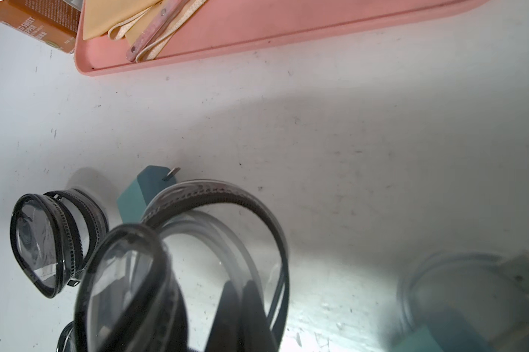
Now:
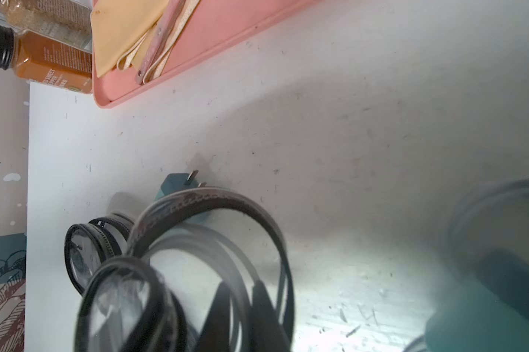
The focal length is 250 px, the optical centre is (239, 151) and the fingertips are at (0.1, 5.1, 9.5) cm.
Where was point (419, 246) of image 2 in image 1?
[381, 290]
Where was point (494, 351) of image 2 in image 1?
out of view
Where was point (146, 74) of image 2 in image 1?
[140, 52]
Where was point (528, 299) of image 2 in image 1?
out of view
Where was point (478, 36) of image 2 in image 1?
[472, 112]
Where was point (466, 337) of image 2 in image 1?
out of view
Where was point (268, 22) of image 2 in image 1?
[282, 39]
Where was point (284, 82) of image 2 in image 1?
[285, 102]
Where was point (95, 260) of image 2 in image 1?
[48, 235]
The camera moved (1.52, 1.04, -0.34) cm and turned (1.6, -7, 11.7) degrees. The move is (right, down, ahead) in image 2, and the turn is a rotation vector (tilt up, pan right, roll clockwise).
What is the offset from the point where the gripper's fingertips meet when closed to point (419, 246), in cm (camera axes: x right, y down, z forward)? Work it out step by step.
Same point in image 1: (381, 290)
Lens distortion: small
Without the rotation = (381, 290) rotated by (-1.6, 7, -11.7) degrees = (457, 274)
Disparity in x = 457 - 419 = 38 px
Pixels from centre = 457 - 239 = 218 px
Depth = (focal length * move right - pixels from centre * move ahead) / disparity = (250 * 1.52 - 218 * (-0.34)) / 38 = (380 - (-74.12)) / 38 = 454.12 / 38 = 12.0 cm
Right of the camera: about 8.7 cm
Down from the camera: about 4.2 cm
Offset = (right, down, depth) - fingertips = (8.7, 4.2, 12.0) - (0.1, 5.1, 9.5) = (8.6, -0.9, 2.5) cm
Between the fingers? no
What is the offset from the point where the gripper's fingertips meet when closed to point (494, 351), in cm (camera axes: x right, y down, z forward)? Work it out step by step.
Same point in image 1: out of view, so can't triangulate
Depth by eye: about 8.4 cm
Right of the camera: about 8.6 cm
Down from the camera: about 6.3 cm
Offset = (right, down, depth) - fingertips = (8.6, 6.3, 8.4) - (0.1, 5.1, 9.5) = (8.5, 1.2, -1.1) cm
Between the fingers? no
